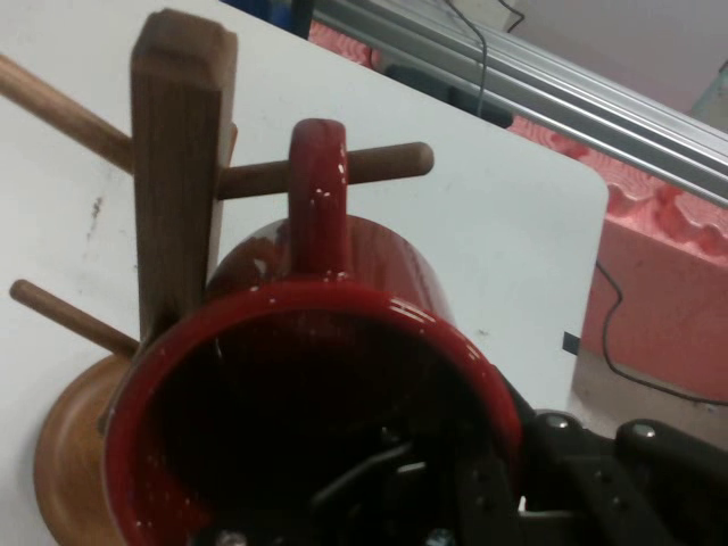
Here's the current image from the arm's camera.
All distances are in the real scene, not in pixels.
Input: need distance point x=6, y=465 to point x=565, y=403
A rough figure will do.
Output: Around 37 centimeters.
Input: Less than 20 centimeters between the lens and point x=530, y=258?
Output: No.
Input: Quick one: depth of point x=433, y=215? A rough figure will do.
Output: Around 58 centimeters.
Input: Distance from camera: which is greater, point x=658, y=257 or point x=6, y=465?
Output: Point x=658, y=257.
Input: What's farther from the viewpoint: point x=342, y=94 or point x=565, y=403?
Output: Point x=342, y=94.
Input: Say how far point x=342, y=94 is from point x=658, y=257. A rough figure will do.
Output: Around 60 centimeters.
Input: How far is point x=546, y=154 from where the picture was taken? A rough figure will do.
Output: Around 65 centimeters.
